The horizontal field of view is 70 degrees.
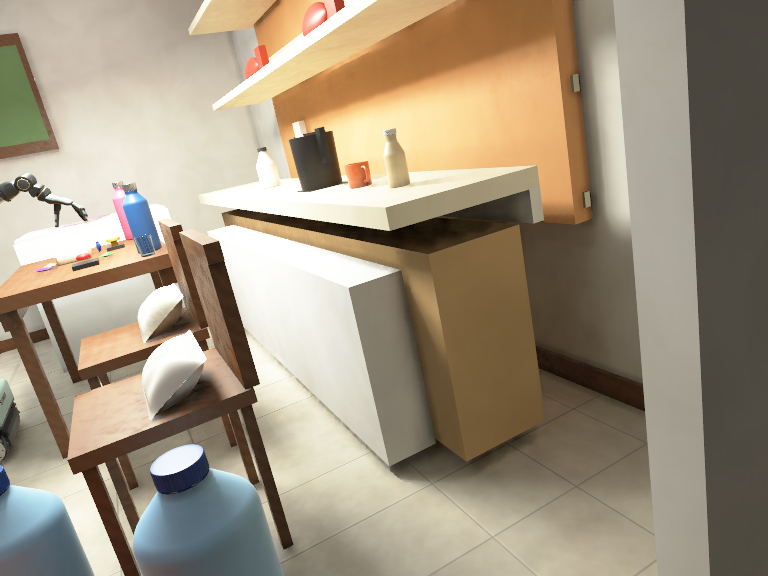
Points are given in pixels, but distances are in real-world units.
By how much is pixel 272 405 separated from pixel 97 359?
2.550ft

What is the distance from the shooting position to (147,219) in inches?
99.39

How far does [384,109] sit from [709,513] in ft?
7.241

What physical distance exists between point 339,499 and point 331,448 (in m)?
0.307

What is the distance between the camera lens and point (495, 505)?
155.0 cm

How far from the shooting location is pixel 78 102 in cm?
429.7

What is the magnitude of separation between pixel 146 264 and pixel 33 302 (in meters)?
0.443

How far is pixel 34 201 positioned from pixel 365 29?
349.8 cm

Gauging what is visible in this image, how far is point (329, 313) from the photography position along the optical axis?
183.1 centimetres

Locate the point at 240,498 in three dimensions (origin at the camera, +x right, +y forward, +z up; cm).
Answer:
(-29.3, 112.0, -43.0)

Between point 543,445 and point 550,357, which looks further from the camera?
point 550,357

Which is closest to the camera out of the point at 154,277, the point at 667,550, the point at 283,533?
the point at 667,550

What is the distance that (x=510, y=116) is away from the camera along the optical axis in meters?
1.888

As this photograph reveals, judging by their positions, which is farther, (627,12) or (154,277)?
(154,277)

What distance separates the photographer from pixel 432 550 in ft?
4.712

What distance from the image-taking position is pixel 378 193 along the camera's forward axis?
1.694m

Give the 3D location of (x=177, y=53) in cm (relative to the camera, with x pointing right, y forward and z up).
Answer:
(-171.7, 455.9, 195.0)

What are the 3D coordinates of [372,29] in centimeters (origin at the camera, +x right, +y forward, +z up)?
(-4.3, 203.5, 95.9)

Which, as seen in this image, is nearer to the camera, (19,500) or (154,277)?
(19,500)

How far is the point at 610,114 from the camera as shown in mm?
1628

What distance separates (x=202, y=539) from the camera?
1.037 meters

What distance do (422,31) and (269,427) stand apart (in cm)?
171.5

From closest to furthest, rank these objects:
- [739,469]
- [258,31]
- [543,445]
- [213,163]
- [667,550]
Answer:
[739,469]
[667,550]
[543,445]
[258,31]
[213,163]
